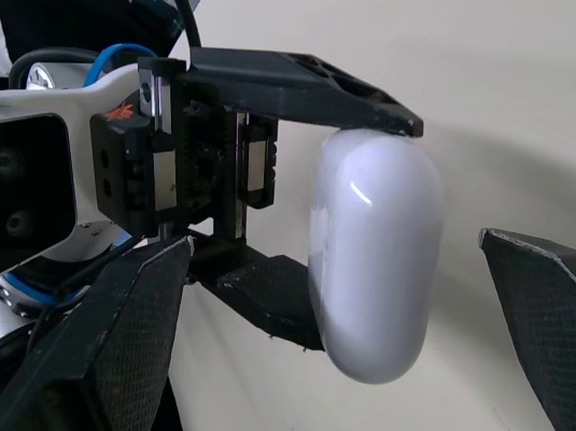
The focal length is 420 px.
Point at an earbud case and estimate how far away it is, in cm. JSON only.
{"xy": [377, 257], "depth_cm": 7.9}
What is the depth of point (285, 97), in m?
0.101
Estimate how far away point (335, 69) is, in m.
0.103
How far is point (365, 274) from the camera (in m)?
0.080
